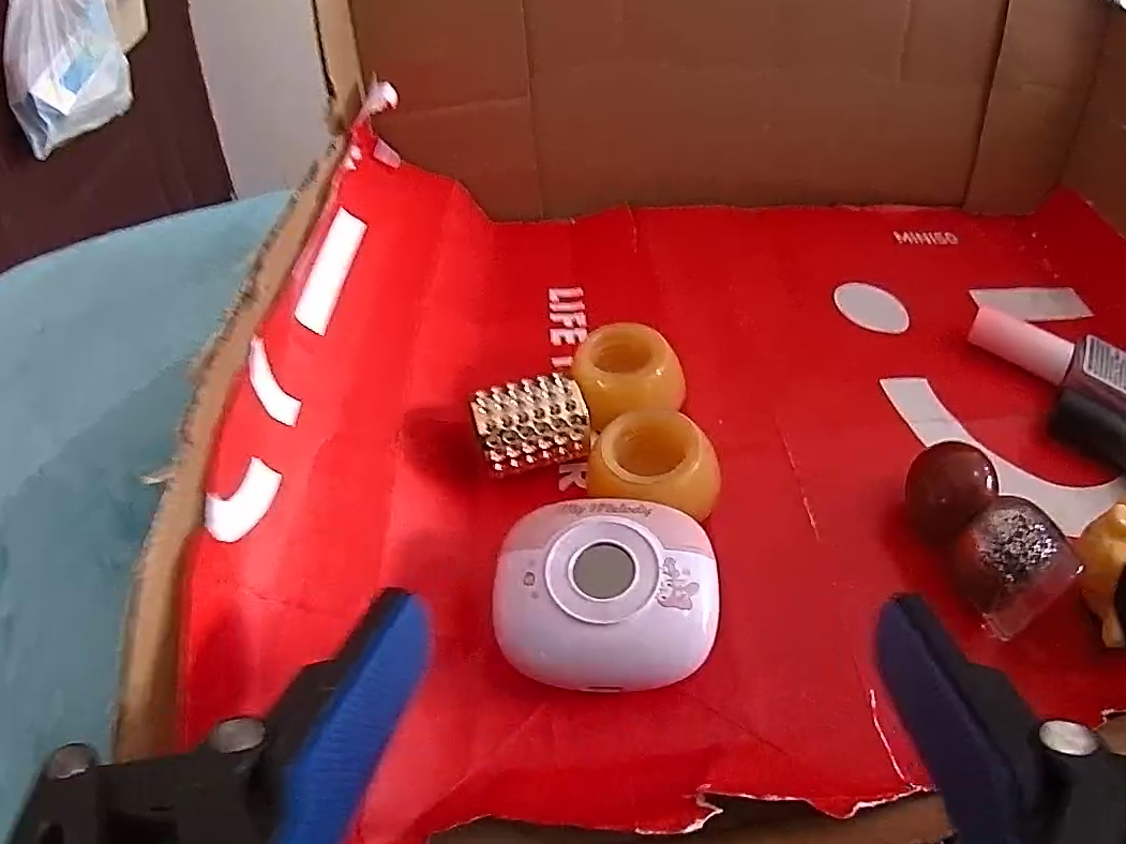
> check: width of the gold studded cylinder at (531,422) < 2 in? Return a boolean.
True
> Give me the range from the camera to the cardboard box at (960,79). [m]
0.253 m or so.
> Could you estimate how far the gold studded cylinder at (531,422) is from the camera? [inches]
It's 6.9 in away.
